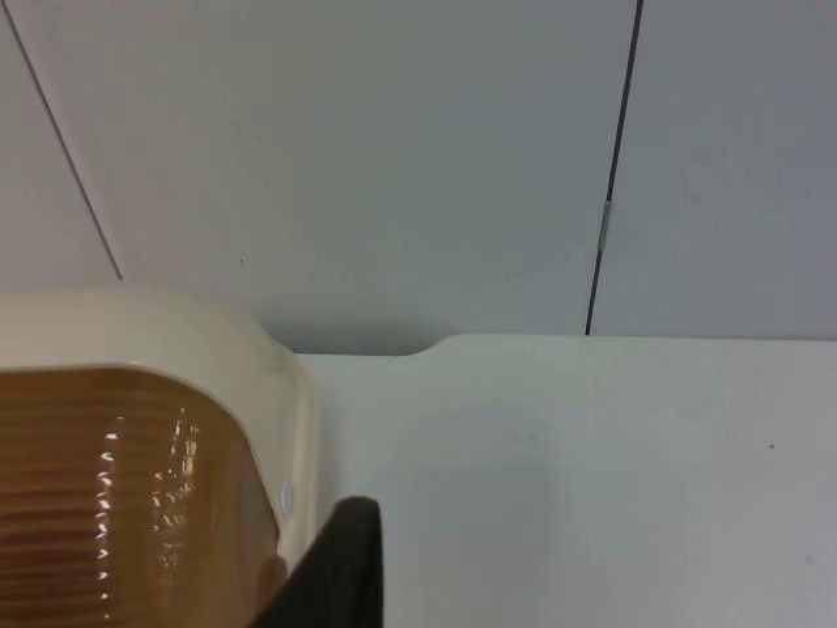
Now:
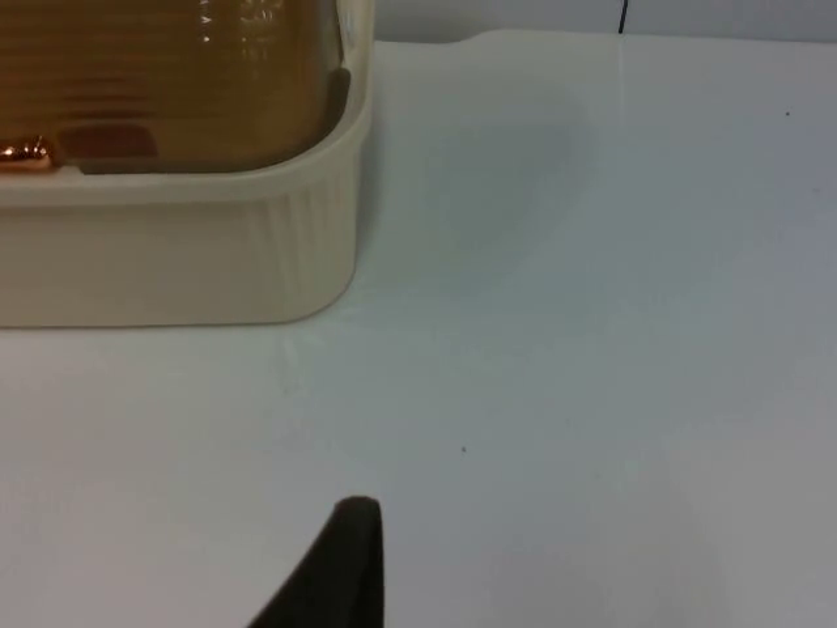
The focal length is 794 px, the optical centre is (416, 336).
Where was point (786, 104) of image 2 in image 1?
[768, 433]
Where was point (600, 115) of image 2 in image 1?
[572, 456]
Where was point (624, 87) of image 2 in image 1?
[594, 413]
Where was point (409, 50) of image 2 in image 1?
[369, 367]
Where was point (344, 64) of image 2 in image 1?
[280, 550]
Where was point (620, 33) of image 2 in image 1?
[588, 334]
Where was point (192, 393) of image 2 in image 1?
out of view
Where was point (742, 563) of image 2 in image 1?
out of view
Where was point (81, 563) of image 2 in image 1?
out of view
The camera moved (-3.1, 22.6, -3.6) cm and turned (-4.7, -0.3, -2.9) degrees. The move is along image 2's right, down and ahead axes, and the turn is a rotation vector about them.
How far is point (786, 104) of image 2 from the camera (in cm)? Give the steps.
Match in image 1: (768, 433)
Lens distortion: small
Without the rotation = (768, 433) rotated by (4.7, 0.3, 2.9) degrees = (767, 385)
Disparity in y = 385 - 104 = 281 px
Pixels from centre = 385 - 336 = 49 px
Depth = (focal length × move down - pixels from centre × move ahead) / disparity = (794 × 22.6 - 49 × (-3.6)) / 281 = (17944.4 - (-176.4)) / 281 = 18120.8 / 281 = 64.5 cm
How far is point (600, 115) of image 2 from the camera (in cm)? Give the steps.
Match in image 1: (572, 456)
Lens distortion: small
Without the rotation = (572, 456) rotated by (4.7, 0.3, 2.9) degrees = (570, 398)
Disparity in y = 398 - 115 = 283 px
Pixels from centre = 398 - 336 = 62 px
Depth = (focal length × move down - pixels from centre × move ahead) / disparity = (794 × 22.6 - 62 × (-3.6)) / 283 = (17944.4 - (-223.2)) / 283 = 18167.6 / 283 = 64.2 cm
